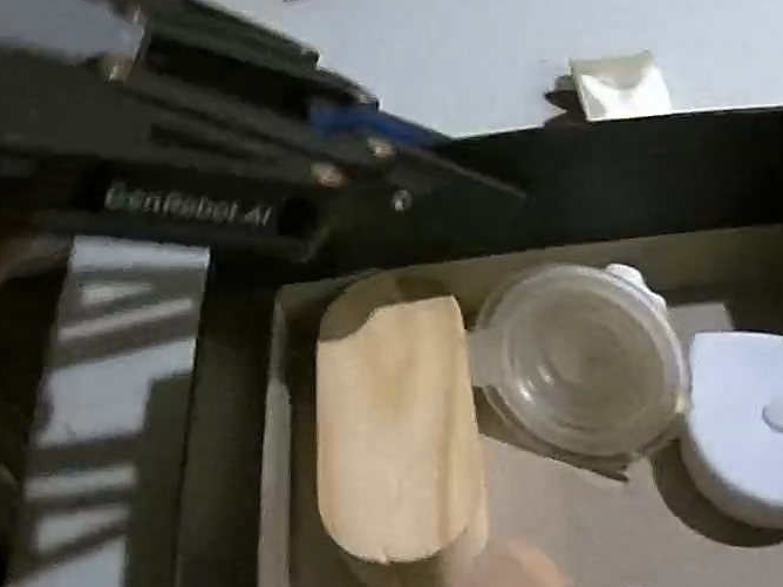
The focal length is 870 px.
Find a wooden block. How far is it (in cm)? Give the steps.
Position in the image: (395, 411)
Opposite edges: (317, 443), (477, 429)
Size in pixels = sqrt((477 - 317)**2 + (443 - 429)**2) = 161 px
Real size ~ 4.0 cm
Depth = focal length * real size / size in pixels = 870 * 4.0 / 161 = 21.6 cm
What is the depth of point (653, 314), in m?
0.203
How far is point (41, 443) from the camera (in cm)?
25.9
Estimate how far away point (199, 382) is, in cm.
17.8
